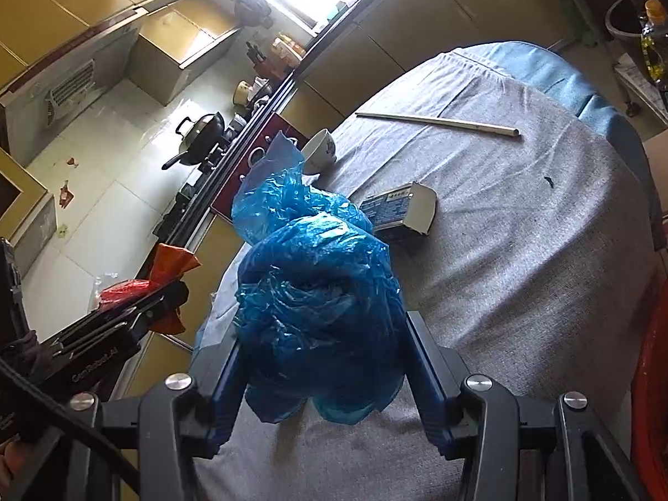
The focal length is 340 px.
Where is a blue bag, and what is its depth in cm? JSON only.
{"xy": [319, 312], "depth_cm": 9.6}
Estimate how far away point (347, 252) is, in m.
0.10
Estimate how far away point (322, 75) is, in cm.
160.0
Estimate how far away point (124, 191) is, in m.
1.40
